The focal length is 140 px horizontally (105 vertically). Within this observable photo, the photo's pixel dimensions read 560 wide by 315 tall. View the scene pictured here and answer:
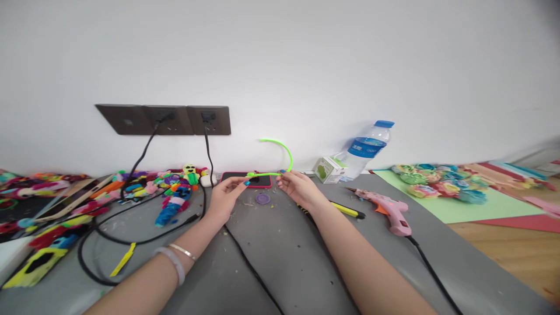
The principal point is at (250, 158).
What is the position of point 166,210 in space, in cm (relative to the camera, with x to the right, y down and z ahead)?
(-18.2, 15.1, 29.6)

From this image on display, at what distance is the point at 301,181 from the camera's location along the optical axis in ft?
0.938

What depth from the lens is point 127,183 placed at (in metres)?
0.375

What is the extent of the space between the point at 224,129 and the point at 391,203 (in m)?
0.448

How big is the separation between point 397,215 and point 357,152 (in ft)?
0.636

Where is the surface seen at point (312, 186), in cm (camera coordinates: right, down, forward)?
(12.9, 7.8, 28.4)

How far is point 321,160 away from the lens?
1.317 feet

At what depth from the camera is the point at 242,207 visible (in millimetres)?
328

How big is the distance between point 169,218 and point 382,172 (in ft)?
2.115

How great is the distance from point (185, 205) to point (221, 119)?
0.932 feet

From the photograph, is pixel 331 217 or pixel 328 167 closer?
pixel 331 217

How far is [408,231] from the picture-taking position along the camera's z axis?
26.1cm

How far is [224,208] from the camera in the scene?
0.877 feet

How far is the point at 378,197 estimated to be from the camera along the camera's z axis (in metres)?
0.329

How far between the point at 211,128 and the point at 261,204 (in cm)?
26.6

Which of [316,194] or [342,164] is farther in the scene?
[342,164]

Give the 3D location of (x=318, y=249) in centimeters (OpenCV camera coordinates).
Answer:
(12.4, 22.4, 25.1)

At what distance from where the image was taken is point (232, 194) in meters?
0.280

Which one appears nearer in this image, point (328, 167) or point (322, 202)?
point (322, 202)

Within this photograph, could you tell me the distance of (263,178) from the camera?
0.422m

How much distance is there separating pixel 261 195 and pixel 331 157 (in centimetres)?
24.8
